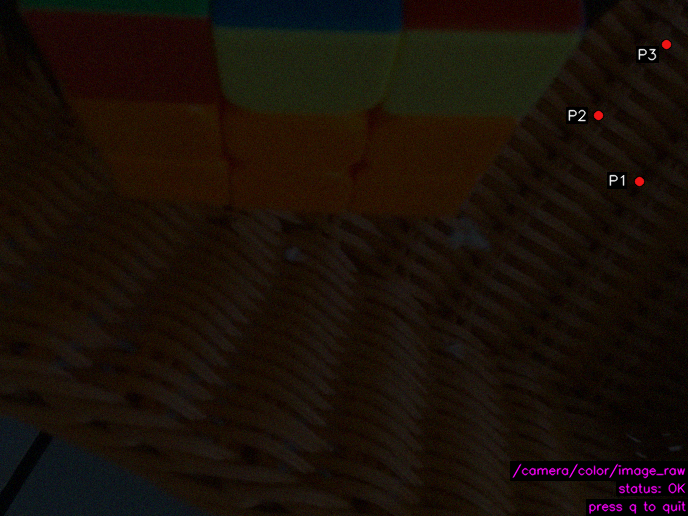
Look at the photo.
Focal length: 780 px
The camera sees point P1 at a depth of 22.3 centimetres.
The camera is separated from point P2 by 21.6 centimetres.
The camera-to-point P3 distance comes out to 21.2 centimetres.
